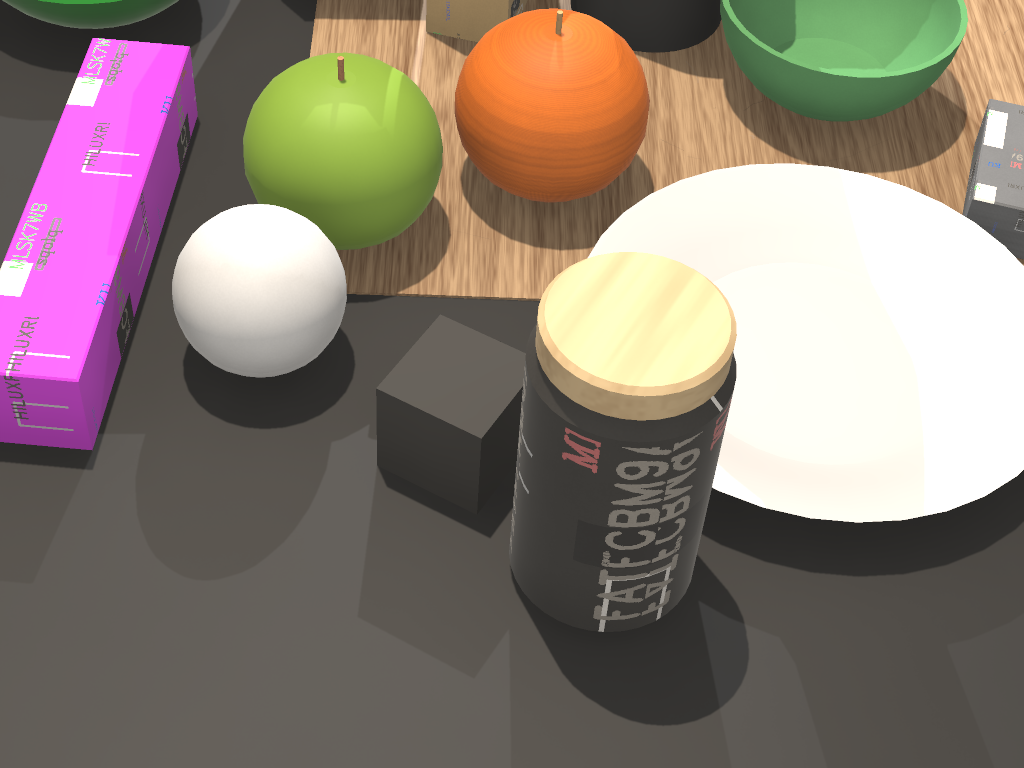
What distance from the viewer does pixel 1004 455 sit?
63.0 centimetres

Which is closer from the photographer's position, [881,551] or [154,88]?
[881,551]

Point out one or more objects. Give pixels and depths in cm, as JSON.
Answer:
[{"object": "jar", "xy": [619, 438], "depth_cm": 50.9}, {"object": "ball", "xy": [259, 290], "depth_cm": 61.7}]

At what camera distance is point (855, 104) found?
2.452ft

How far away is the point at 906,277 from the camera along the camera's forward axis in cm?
70.9

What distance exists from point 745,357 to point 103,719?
285 millimetres

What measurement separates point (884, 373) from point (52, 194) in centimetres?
33.9

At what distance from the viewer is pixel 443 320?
0.629 metres

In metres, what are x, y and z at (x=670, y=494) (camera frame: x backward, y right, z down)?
(-0.534, 0.050, 0.035)

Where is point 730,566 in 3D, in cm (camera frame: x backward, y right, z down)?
(-61.5, 8.0, 6.7)

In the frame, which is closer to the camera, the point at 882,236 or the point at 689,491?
the point at 689,491

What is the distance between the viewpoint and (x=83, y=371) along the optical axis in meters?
0.612

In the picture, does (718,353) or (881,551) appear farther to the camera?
(881,551)

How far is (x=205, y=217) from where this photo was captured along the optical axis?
0.724 metres

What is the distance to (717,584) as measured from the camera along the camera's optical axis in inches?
23.99

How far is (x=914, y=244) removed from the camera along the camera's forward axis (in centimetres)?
71.4

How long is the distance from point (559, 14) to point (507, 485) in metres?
0.197
